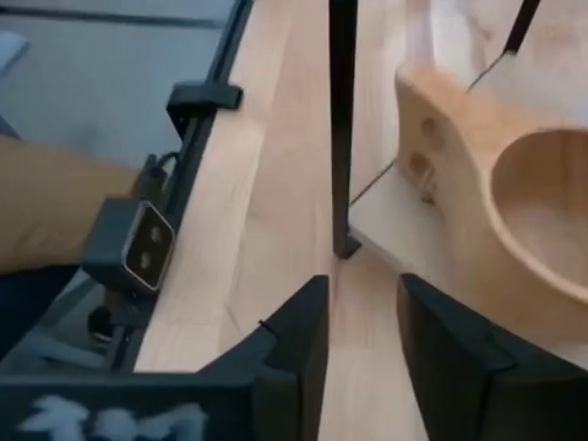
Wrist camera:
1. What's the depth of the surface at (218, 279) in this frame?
25.8 cm
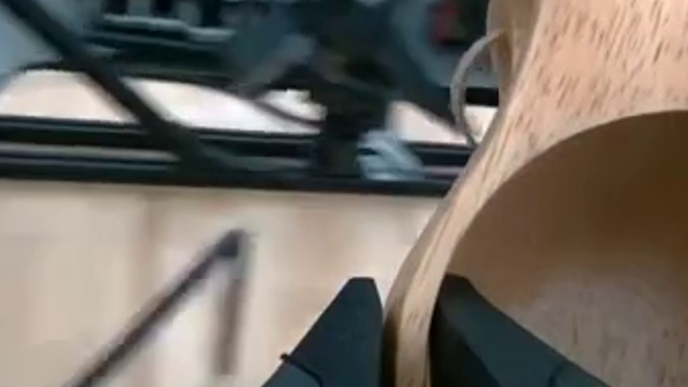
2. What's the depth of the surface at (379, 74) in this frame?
30.8 cm
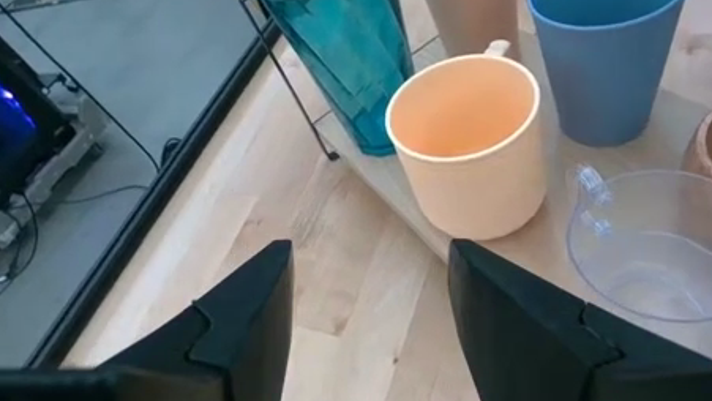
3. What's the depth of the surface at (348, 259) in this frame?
41.5 cm
